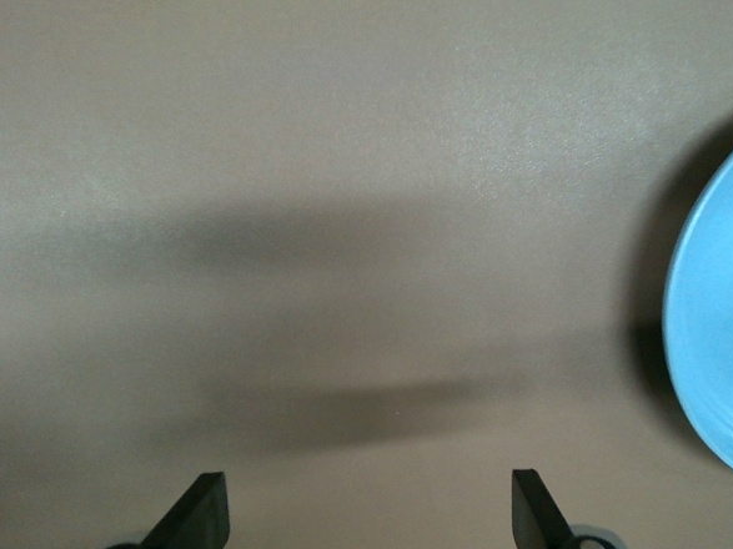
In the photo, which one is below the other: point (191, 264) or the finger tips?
the finger tips
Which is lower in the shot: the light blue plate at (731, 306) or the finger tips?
the finger tips
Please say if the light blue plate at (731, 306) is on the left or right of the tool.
right
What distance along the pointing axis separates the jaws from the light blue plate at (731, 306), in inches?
2.5in
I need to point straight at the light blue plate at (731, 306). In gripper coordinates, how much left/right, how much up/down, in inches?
right by 6.4in / up by 2.0in
